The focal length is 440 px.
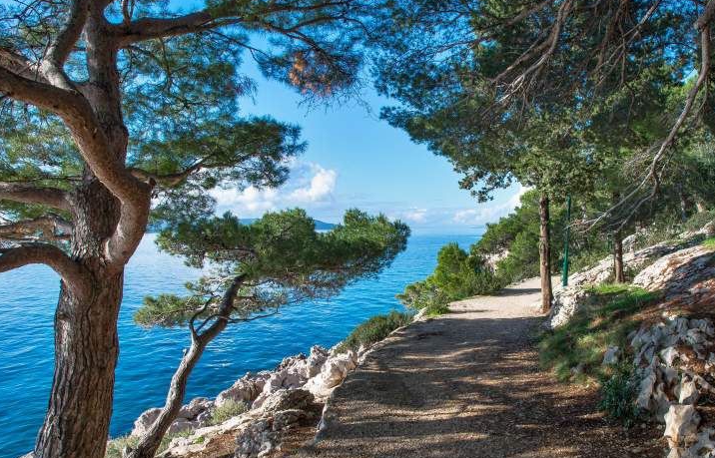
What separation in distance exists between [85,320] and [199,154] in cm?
280

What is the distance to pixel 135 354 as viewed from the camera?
2082 cm

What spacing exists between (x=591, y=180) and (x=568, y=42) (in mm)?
4675

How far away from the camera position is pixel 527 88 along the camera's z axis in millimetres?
4889

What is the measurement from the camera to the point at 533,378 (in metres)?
5.78

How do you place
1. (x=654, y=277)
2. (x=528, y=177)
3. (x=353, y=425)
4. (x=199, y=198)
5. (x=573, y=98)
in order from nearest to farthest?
(x=353, y=425), (x=573, y=98), (x=199, y=198), (x=654, y=277), (x=528, y=177)

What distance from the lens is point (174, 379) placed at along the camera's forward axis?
669 cm

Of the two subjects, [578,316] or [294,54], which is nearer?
[294,54]

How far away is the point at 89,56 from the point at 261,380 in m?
10.8

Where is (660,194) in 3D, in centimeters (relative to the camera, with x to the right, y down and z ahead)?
(378, -42, 507)

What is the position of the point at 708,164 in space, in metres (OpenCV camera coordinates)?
(15.32, -2.80, 17.65)

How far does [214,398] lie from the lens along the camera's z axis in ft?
46.9

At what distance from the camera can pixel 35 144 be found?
19.2 ft

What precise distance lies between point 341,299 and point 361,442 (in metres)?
32.2

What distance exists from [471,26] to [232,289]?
5061 millimetres

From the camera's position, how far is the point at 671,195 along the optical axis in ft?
36.7

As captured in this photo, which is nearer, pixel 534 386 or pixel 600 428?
pixel 600 428

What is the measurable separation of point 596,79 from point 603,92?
99cm

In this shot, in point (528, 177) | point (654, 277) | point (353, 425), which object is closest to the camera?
point (353, 425)

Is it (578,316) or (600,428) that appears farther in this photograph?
(578,316)

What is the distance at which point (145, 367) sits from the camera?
750 inches

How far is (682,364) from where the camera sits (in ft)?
11.6

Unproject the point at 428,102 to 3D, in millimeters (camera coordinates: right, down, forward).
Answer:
(1059, -1704, 6325)
